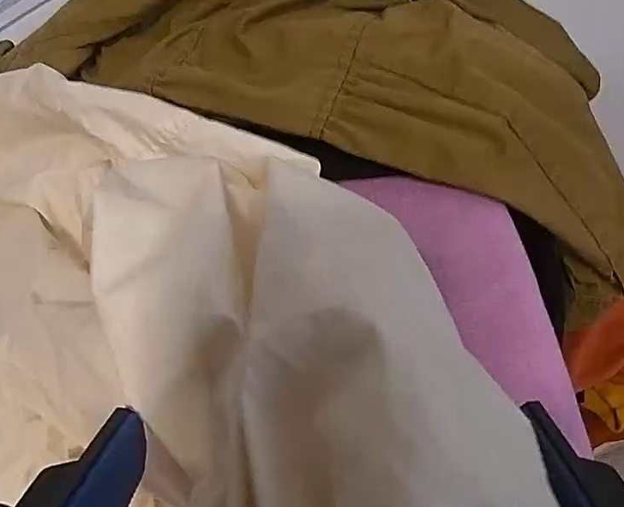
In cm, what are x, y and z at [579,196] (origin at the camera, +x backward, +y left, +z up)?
(-28.4, -15.7, 3.4)

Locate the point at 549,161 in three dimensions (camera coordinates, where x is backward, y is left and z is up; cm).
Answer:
(-27.7, -13.5, 5.3)

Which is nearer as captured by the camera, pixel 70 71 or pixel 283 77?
pixel 283 77

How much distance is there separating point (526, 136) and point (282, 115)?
13.5cm

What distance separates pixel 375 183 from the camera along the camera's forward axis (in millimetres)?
289

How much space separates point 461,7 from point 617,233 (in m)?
0.191

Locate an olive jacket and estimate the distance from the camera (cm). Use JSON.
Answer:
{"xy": [321, 26], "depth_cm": 29.8}

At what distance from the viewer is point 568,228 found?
281 millimetres

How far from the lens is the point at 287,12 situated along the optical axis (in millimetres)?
315

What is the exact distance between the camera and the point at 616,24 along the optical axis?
0.459 metres

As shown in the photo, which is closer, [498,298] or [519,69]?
[498,298]

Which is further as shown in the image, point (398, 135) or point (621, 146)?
point (621, 146)

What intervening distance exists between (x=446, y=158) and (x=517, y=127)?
50 mm

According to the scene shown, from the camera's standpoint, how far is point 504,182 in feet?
0.877

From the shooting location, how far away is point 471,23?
304 mm

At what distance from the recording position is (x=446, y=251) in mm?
252

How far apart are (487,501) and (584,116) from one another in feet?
0.954

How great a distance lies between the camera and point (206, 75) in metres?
0.291
